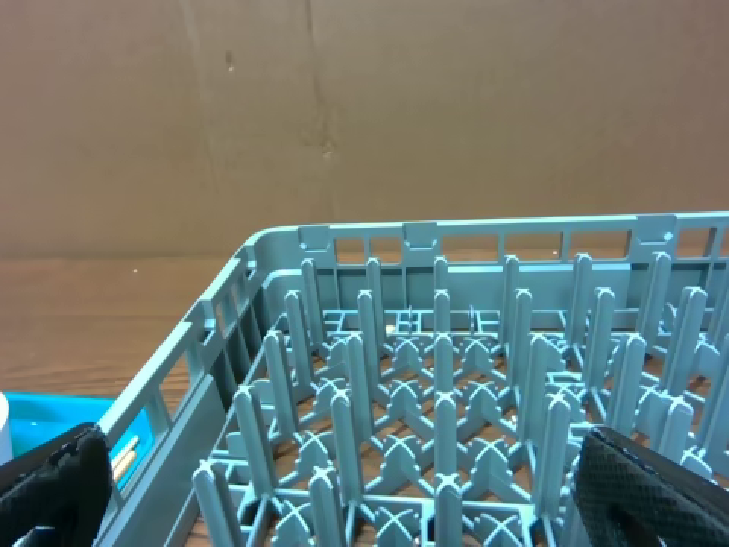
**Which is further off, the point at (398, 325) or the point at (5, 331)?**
point at (5, 331)

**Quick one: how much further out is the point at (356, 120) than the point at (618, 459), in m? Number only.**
0.49

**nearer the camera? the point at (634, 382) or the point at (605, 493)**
point at (605, 493)

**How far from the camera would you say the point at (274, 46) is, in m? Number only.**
0.55

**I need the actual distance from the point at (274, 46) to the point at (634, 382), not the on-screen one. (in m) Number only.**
0.48

